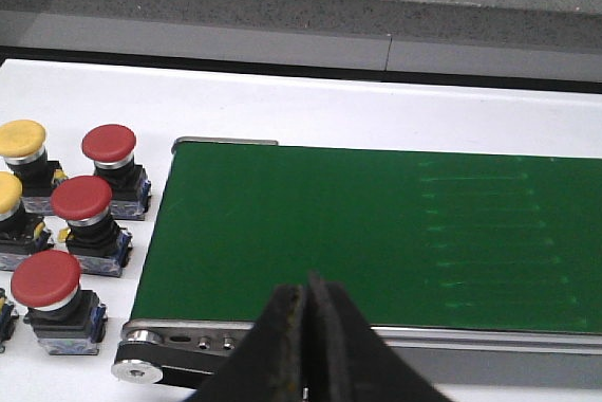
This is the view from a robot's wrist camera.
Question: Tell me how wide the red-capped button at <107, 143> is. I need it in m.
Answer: 0.036 m.

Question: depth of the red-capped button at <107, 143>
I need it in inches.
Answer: 14.7 in.

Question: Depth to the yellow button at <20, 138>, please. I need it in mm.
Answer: 373 mm.

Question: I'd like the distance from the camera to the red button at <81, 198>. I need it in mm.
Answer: 339 mm.

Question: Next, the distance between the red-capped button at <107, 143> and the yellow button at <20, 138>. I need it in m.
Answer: 0.061 m.

